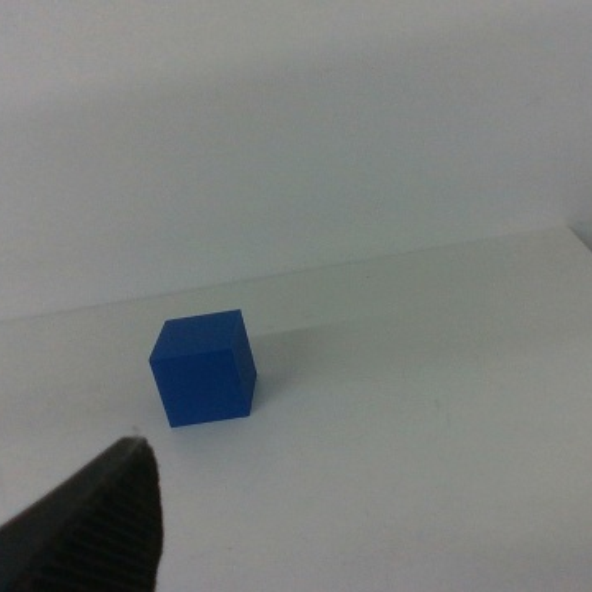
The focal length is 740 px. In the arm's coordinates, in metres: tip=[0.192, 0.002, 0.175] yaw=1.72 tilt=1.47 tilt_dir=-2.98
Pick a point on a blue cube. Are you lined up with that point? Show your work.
Blue cube: at (201, 360)
Spot straight below the gripper: below the picture
Offset right in the picture ~ -0.111 m
Offset up in the picture ~ 0.288 m
Picture right, in the arm's axes = (cos(yaw), sin(yaw)) = (cos(1.72), sin(1.72)) = (-0.149, 0.989)
Picture up, in the arm's axes = (-sin(yaw), cos(yaw)) = (-0.989, -0.149)
Move = offset right * picture right + offset up * picture up = -0.111 * (-0.149, 0.989) + 0.288 * (-0.989, -0.149) = (-0.268, -0.153) m
Target = tip + move = (0.192, 0.002) + (-0.268, -0.153) = (-0.076, -0.151) m
Distance to move = sqrt((-0.268)**2 + (-0.153)**2) = 0.309 m
Lined up (within 0.02 m)? 0.309 >= 0.02, so no
